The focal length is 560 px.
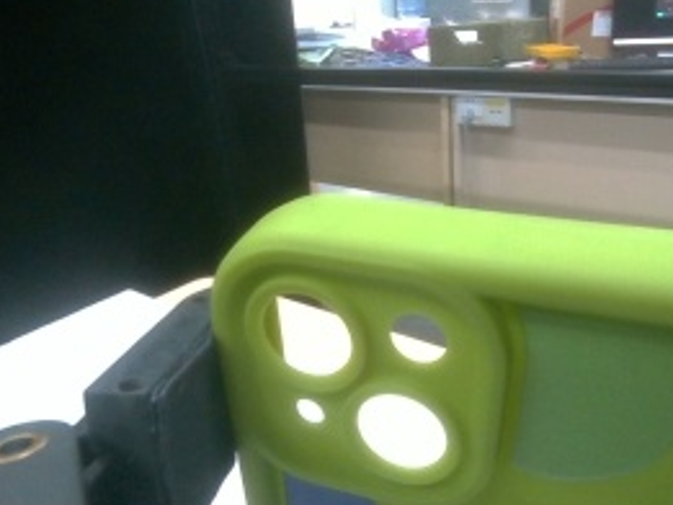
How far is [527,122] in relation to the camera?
5.061 ft

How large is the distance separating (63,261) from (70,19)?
0.493 meters

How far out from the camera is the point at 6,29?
1116mm

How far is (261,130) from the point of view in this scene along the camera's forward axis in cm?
149.3

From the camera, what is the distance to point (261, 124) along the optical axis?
1488 mm

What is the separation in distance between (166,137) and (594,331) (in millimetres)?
1526

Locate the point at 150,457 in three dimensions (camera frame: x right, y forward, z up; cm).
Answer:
(-2.1, 6.8, -2.4)

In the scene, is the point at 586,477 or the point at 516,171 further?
the point at 516,171

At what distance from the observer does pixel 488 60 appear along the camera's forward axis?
1622 millimetres

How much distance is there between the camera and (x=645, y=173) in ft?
4.570

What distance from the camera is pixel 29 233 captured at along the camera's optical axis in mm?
1144

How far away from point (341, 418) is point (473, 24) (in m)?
1.790

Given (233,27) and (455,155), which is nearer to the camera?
(233,27)

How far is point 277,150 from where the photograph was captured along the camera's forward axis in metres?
1.491

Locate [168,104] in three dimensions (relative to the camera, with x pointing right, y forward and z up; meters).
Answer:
(-0.412, 1.487, 0.370)

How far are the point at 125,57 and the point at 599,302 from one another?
1.465 metres

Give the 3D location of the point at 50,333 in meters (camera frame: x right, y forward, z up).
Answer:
(-0.268, 0.569, -0.078)

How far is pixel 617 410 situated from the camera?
2.20 inches

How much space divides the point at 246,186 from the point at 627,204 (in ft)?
3.442

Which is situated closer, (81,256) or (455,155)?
(81,256)

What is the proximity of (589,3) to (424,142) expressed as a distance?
65.0 cm

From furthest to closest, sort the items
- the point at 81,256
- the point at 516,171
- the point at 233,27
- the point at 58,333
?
the point at 516,171
the point at 233,27
the point at 81,256
the point at 58,333

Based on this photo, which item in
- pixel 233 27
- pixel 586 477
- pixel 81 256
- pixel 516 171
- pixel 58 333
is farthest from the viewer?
pixel 516 171
